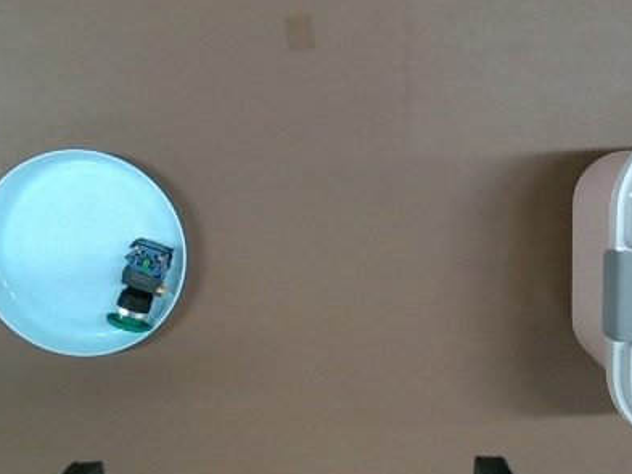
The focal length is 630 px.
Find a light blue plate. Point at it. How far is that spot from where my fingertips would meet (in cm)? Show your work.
Where the fingertips would meet: pixel (294, 470), depth ≈ 16.4 cm
Light blue plate: pixel (58, 227), depth ≈ 55.7 cm
Forward = object depth − fingertip depth = 55.7 − 16.4 = 39.3 cm
Right of the fingertips ≈ -23.6 cm
Down from the fingertips ≈ -6.9 cm
Distance = √(forward² + right² + down²) = √(39.3² + (-23.6)² + (-6.9)²) = 46.4 cm
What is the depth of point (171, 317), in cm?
57.6
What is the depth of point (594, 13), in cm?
55.0
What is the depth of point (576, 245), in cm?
55.1
